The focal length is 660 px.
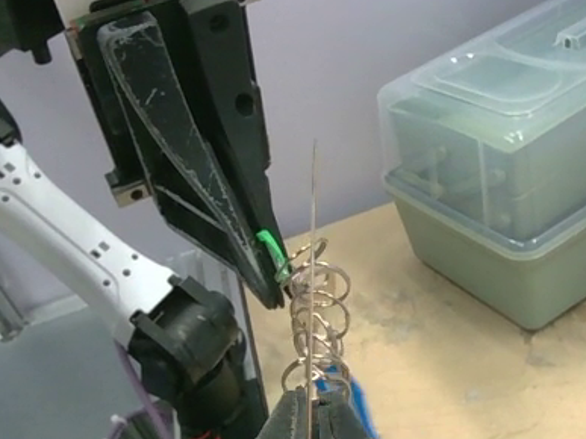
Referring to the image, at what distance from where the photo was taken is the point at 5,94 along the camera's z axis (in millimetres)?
743

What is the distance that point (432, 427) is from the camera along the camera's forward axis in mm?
558

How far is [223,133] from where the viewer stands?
0.269 metres

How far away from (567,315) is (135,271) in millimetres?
401

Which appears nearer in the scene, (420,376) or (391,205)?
(420,376)

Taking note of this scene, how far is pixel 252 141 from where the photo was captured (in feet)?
0.896

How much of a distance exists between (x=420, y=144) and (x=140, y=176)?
36.7cm

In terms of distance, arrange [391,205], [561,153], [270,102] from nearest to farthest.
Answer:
1. [561,153]
2. [270,102]
3. [391,205]

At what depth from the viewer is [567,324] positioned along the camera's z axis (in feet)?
1.980

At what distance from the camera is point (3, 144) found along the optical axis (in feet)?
1.861

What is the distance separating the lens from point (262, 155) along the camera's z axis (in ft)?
0.913

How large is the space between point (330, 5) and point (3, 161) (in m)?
0.391

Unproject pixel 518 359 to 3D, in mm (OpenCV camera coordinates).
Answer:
(208, 129, 590)

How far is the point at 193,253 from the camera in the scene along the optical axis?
0.875m

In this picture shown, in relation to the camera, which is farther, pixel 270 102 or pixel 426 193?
pixel 270 102

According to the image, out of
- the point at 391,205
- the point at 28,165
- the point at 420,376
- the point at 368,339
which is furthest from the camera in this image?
the point at 391,205

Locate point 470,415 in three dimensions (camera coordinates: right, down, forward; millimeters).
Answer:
(154, 170, 555)

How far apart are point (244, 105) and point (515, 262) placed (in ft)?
1.139

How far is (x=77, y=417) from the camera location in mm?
691

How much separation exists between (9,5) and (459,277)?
48.7 cm

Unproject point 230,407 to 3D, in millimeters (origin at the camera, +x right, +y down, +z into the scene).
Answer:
(-56, 173, 597)

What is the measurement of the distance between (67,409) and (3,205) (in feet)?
0.874

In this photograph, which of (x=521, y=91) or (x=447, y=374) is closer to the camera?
(x=521, y=91)
